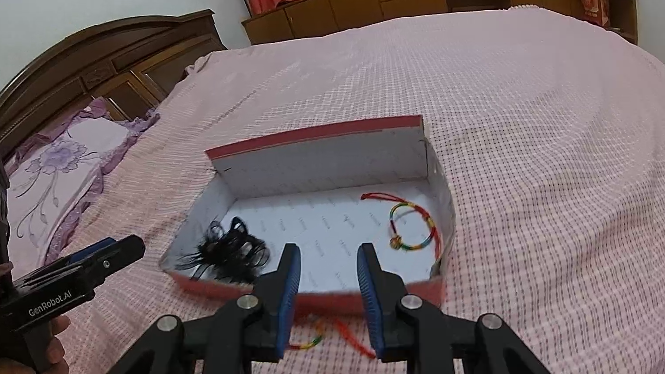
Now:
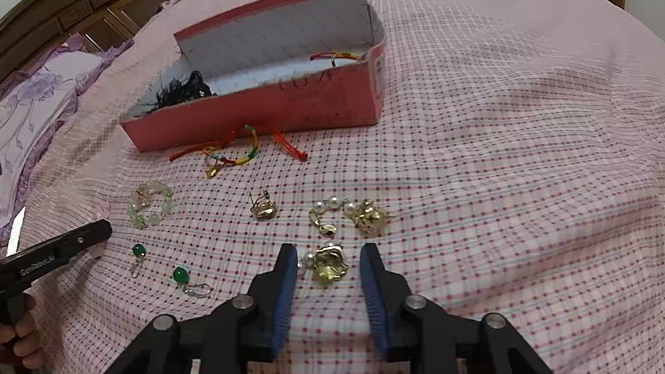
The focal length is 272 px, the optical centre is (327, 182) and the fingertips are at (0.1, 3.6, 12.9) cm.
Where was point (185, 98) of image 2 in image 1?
[231, 256]
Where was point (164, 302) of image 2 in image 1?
out of view
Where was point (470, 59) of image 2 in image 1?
[530, 211]
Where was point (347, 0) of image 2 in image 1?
[403, 135]
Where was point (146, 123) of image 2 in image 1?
[192, 281]
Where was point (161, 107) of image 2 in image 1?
[206, 269]
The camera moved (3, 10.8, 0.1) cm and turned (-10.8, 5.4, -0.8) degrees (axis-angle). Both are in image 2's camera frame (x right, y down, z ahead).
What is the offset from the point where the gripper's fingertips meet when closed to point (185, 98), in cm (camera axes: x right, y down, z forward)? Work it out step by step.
Same point in image 1: (231, 256)
Lens distortion: too large to triangulate
Estimated depth ≈ 23.9 cm
Right of the camera ≈ -14.4 cm
Down from the camera ≈ -8.5 cm
From the fingertips = (right, down, depth) − fingertips = (-14.4, -8.5, 23.9) − (0.1, 3.6, 12.9) = (-14.5, -12.1, 11.0) cm
Would closing now pinch that exact spot? no
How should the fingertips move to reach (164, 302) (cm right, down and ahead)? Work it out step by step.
Same point in image 1: out of view, so can't triangulate
Estimated depth ≈ 12.8 cm
Right of the camera ≈ -9.6 cm
Down from the camera ≈ 7.1 cm
From the fingertips = (right, down, depth) − fingertips = (-9.6, 7.1, 12.8) − (0.1, 3.6, 12.9) = (-9.7, 3.5, -0.1) cm
Would closing now pinch that exact spot? no
